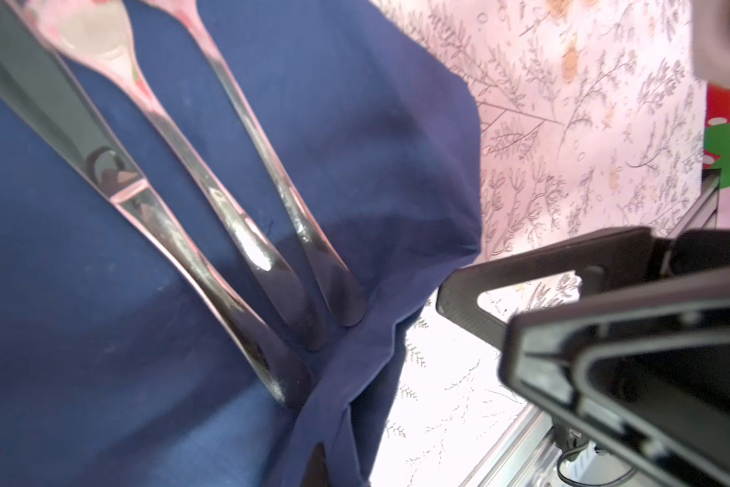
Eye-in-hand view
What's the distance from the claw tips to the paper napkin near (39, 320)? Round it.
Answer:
~9 cm
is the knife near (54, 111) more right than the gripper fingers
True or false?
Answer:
false
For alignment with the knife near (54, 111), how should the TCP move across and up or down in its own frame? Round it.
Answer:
left 7 cm and up 9 cm
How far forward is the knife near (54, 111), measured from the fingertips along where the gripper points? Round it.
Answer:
~3 cm
